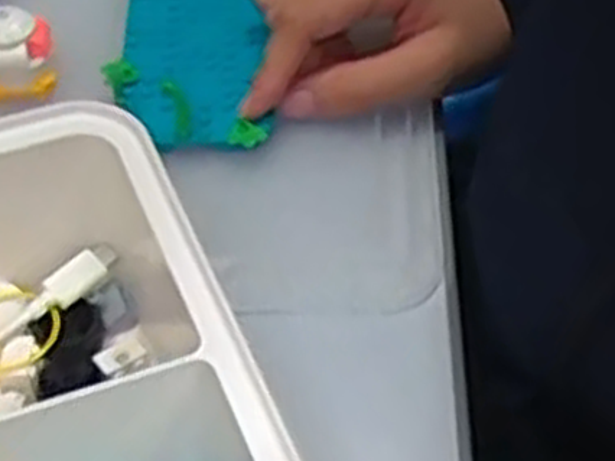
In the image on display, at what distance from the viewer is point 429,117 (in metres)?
0.474

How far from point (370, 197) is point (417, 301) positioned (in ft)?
0.173

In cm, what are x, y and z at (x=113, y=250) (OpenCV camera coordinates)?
(-6.7, 0.7, 40.0)

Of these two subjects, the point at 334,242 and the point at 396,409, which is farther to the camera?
the point at 334,242

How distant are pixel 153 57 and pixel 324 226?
11.0 cm

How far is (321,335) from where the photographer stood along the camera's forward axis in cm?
40.3

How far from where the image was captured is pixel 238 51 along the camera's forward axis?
1.595ft

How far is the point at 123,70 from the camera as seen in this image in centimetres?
47.3

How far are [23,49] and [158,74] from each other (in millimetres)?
54

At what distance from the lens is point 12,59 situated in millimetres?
464

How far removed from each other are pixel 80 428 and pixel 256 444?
0.053 m

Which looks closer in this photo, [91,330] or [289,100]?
[91,330]

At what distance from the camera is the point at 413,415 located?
0.384 metres

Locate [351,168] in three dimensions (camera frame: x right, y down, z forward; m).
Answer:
(0.018, -0.024, 0.458)

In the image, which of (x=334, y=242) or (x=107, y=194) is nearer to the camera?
(x=107, y=194)

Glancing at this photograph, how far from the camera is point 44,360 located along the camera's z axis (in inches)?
14.88

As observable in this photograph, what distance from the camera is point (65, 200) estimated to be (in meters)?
0.387

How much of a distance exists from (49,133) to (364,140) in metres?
0.145

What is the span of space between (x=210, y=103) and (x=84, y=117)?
10.3 cm

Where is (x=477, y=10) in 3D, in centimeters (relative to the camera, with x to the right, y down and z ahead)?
(6.8, -8.7, 46.3)

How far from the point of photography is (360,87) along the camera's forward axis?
465 millimetres
